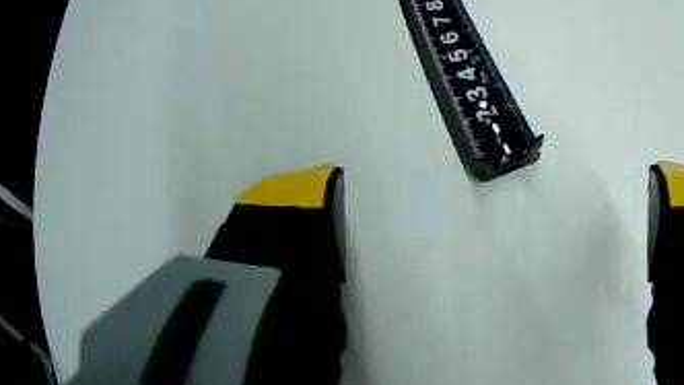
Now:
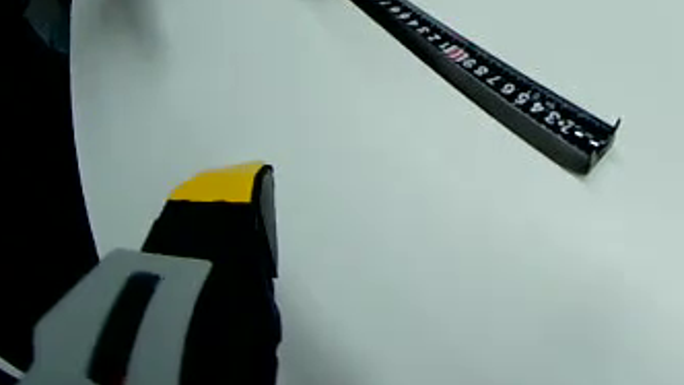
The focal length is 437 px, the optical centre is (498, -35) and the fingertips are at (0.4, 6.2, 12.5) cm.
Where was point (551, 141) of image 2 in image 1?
[457, 124]
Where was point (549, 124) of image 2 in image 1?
[466, 101]
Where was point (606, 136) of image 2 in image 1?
[526, 147]
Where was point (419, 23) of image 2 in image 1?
out of view
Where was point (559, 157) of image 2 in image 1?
[462, 147]
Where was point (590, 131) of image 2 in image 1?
[509, 131]
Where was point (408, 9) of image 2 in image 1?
out of view
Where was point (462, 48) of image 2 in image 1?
out of view
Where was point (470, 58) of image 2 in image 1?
out of view
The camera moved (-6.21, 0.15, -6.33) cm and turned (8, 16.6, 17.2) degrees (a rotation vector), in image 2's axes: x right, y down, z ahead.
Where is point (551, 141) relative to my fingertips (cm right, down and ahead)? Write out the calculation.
In image 1: (457, 124)
Lens distortion: small
Corrected for the turn = (457, 124) rotated by (-8, -16.6, -17.2) degrees = (383, 235)
Shift in x = 383 - 551 = -168 px
Pixels from centre = 383 - 498 = -115 px
Depth = (focal length * move right - pixels from centre * move ahead) / shift = (437 * (-6.21) - (-115) * (-6.33)) / (-168) = (-2713.77 - 727.95) / (-168) = -3441.72 / (-168) = 20.5 cm
Right of the camera: about 2.6 cm
Down from the camera: about 8.8 cm
Offset = (right, down, depth) - fingertips = (2.6, 8.8, 20.5) - (0.4, 6.2, 12.5) = (2.2, 2.6, 8.0) cm
Between the fingers? no
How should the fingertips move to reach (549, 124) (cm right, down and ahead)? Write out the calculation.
In image 1: (466, 101)
Lens distortion: small
Corrected for the turn = (466, 101) rotated by (-8, -16.6, -17.2) degrees = (386, 204)
Shift in x = 386 - 549 = -163 px
Pixels from centre = 386 - 498 = -112 px
Depth = (focal length * move right - pixels from centre * move ahead) / shift = (437 * (-6.21) - (-112) * (-6.33)) / (-163) = (-2713.77 - 708.96) / (-163) = -3422.73 / (-163) = 21.0 cm
Right of the camera: about 2.5 cm
Down from the camera: about 8.1 cm
Offset = (right, down, depth) - fingertips = (2.5, 8.1, 21.0) - (0.4, 6.2, 12.5) = (2.1, 1.9, 8.5) cm
Between the fingers? no
